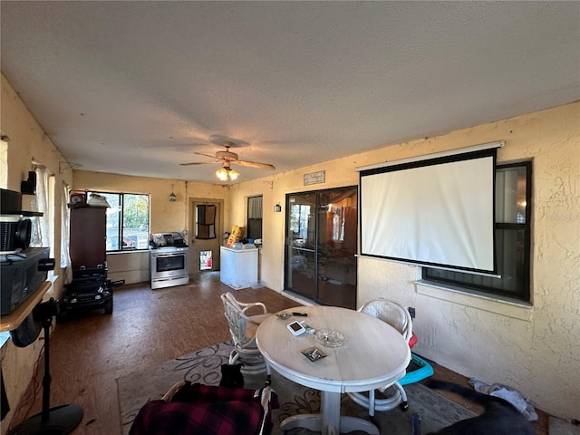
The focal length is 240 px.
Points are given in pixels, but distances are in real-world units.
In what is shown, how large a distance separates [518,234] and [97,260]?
561 cm

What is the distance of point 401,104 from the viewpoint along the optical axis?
196cm

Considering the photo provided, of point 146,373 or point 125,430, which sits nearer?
point 125,430

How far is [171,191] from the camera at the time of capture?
6.07 m

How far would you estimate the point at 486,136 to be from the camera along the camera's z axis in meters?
2.31

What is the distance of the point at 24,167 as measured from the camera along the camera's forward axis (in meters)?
2.10

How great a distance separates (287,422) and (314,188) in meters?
3.20

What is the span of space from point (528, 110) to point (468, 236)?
3.86ft

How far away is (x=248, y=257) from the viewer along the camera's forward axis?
5422 millimetres

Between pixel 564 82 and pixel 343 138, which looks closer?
pixel 564 82

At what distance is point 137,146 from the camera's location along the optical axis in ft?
10.5

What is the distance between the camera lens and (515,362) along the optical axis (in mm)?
2119

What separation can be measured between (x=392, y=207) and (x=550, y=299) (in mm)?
1554

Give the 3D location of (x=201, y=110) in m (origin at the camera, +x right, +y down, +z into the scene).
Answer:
(-0.77, -0.94, 2.08)

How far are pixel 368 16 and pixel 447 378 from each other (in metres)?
3.10

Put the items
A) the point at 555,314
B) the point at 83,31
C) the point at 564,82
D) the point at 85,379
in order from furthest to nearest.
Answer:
the point at 85,379 > the point at 555,314 > the point at 564,82 > the point at 83,31

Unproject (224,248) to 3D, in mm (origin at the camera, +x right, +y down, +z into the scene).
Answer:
(-1569, 747, 5695)

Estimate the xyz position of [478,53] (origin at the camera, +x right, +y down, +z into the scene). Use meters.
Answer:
(1.07, -0.93, 1.34)

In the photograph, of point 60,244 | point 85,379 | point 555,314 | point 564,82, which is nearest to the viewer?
point 564,82

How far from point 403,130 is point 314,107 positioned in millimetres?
1109

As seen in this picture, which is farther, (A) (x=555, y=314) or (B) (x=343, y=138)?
(B) (x=343, y=138)

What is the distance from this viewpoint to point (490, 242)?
223 centimetres

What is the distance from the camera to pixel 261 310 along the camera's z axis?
13.9 ft
